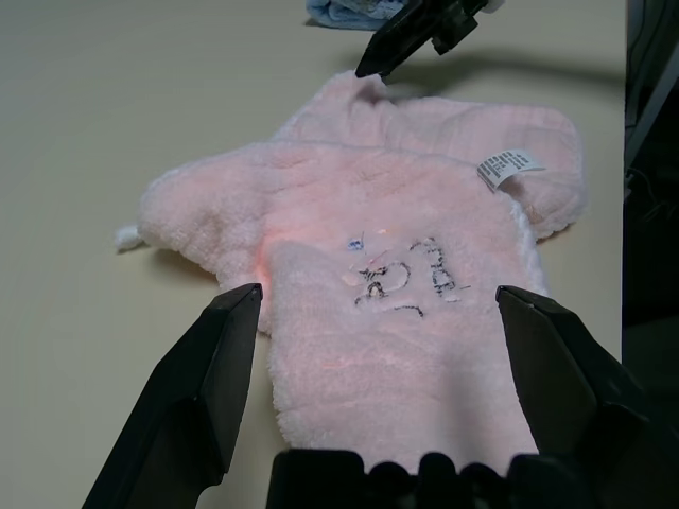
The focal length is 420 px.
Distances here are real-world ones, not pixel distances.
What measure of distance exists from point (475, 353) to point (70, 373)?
0.18 m

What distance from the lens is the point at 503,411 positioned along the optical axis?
147mm

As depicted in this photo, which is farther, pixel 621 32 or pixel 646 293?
pixel 646 293

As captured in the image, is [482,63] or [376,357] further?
[482,63]

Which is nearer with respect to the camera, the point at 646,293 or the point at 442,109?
the point at 442,109

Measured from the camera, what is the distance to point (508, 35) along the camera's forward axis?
0.47 m

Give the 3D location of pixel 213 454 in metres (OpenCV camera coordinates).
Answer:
(-0.025, 0.038, 0.083)

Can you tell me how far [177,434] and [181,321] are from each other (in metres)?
0.14

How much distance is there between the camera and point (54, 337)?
8.18 inches

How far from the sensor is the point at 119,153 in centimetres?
33.2

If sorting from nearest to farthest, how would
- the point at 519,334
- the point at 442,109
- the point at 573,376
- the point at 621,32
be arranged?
1. the point at 573,376
2. the point at 519,334
3. the point at 442,109
4. the point at 621,32

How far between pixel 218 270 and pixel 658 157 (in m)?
1.87

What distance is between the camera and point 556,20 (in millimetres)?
500

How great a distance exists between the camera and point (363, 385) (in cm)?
14.0

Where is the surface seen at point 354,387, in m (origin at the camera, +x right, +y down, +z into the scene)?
(0.006, 0.041, 0.139)

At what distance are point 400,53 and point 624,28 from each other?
13.33 inches

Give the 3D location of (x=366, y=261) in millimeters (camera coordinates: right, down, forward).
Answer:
(14, -1, 192)

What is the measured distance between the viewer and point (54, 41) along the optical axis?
546mm

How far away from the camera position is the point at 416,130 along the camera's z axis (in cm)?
32.5

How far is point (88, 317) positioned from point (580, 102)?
396 millimetres

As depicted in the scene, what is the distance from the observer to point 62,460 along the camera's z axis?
0.543ft

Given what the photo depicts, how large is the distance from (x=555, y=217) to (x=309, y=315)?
158 mm

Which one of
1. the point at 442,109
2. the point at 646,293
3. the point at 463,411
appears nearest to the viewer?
the point at 463,411
